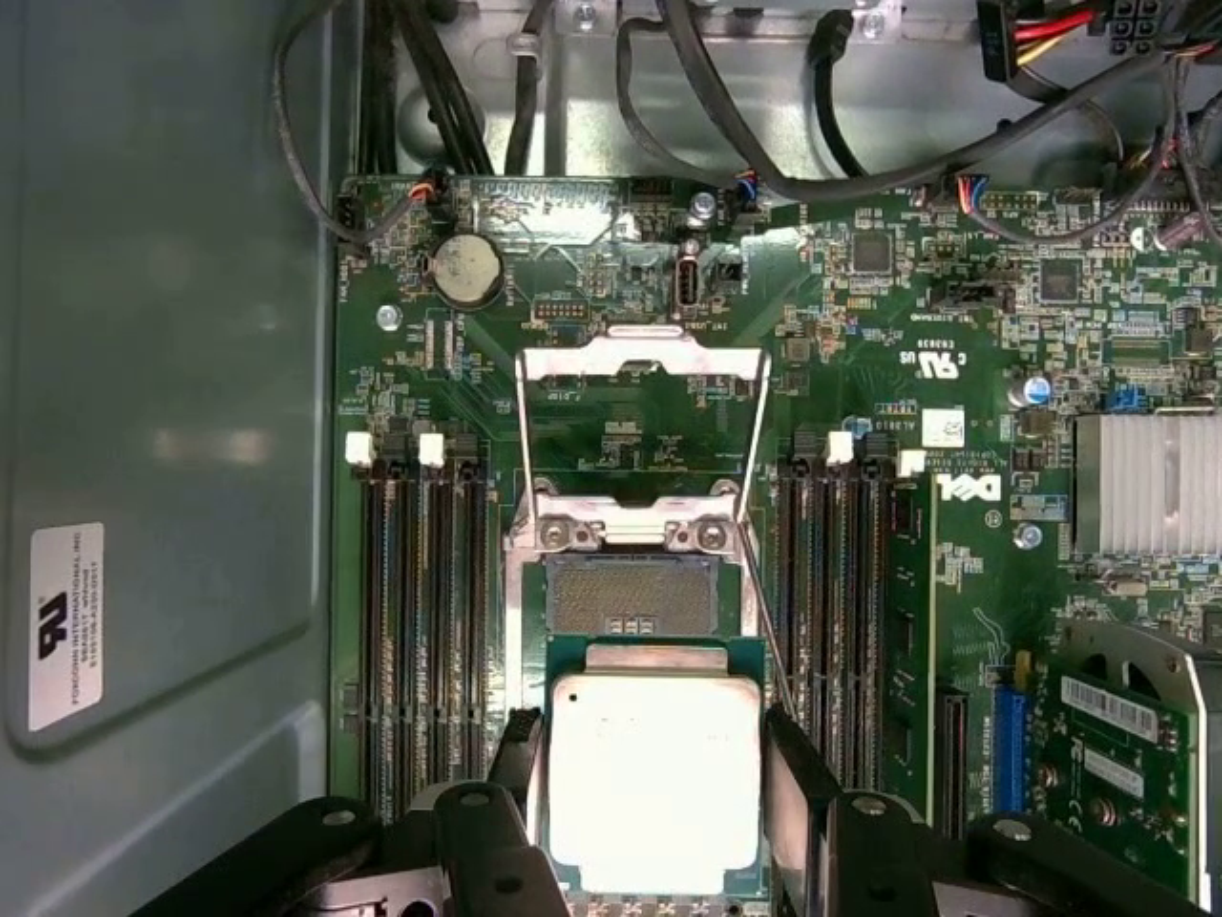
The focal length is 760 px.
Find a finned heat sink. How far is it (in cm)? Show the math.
Position in the image: (1146, 480)
Edge pixels: (1148, 415), (1148, 554)
Span in the image = 554 - 415 = 139 px
Real span ≈ 4.1 cm
Depth = focal length * real span / span in the image = 760 * 4.1 / 139 = 22.4 cm
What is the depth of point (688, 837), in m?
0.145
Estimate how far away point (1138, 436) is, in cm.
22.1
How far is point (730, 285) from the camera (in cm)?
22.6
